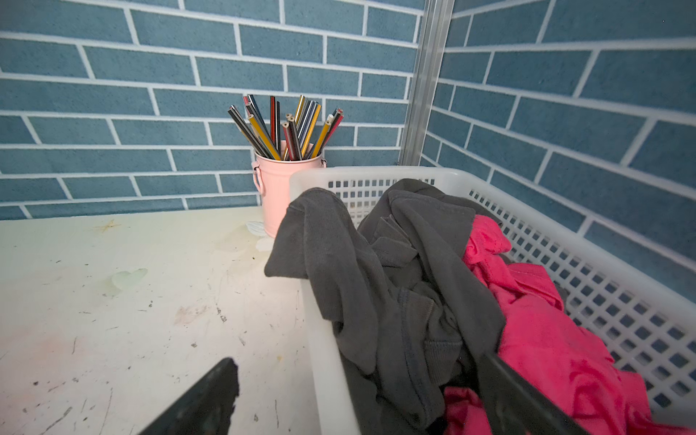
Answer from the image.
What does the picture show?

A white plastic basket of dark grey and bright pink clothing sits on a marked white surface near a pink bucket of pencils, against blue brick-patterned walls.

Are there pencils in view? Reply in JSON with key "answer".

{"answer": "yes"}

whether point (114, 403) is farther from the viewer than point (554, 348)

Yes.

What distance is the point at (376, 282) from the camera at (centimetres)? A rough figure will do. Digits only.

16

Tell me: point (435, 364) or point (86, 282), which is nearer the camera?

point (435, 364)

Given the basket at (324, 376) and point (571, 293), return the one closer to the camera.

basket at (324, 376)

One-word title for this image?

Laundry

